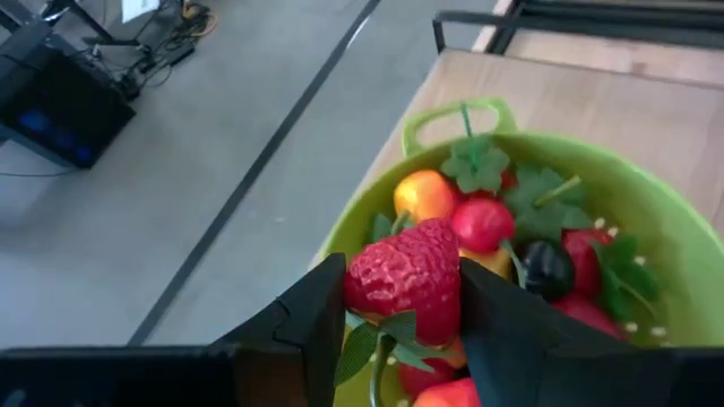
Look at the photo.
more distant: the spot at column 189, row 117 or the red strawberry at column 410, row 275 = spot at column 189, row 117
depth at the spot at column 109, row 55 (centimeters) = 254.6
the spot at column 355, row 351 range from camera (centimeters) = 10.0
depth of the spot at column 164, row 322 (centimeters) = 144.6
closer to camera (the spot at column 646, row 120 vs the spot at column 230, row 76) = spot at column 646, row 120
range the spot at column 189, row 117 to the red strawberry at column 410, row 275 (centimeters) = 221.9
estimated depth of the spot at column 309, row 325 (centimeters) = 6.6
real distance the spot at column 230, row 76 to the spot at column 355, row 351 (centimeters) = 226.2
